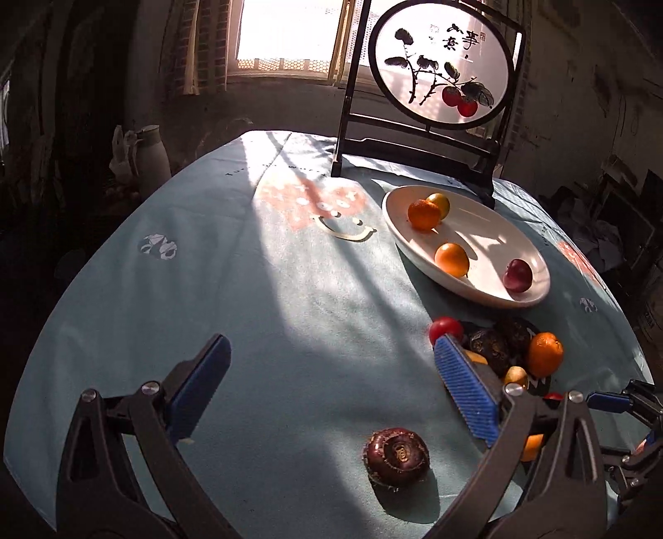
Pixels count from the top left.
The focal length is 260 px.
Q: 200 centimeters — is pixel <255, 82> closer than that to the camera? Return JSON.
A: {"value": true}
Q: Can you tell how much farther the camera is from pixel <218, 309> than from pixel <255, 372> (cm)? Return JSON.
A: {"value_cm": 3.1}
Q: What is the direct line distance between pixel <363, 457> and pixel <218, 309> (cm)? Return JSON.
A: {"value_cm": 15.2}
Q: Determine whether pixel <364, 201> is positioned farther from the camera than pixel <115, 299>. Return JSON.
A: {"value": true}
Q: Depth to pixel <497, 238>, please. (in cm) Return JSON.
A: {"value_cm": 35.1}
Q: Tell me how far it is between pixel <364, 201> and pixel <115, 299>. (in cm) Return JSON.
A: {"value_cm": 33.0}
